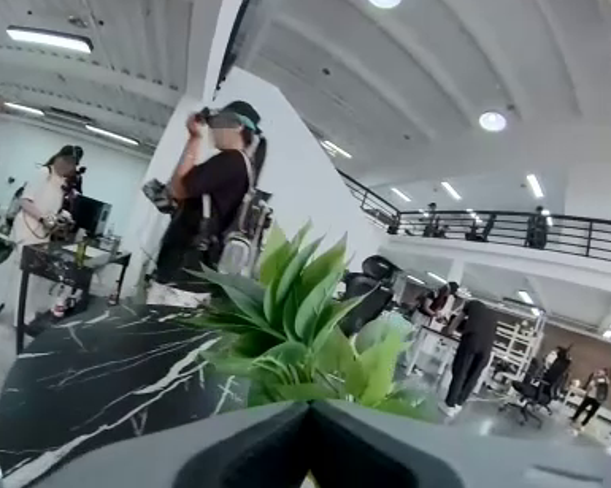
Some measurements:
- In the actual world, the point at (313, 195) is how far from the point at (329, 179)?
- 1.5 feet
- Between the point at (197, 94) and the point at (521, 265), what's the distance?
- 19.1 feet
- In this picture, how far from the camera is the point at (313, 195)?
- 13.6 feet
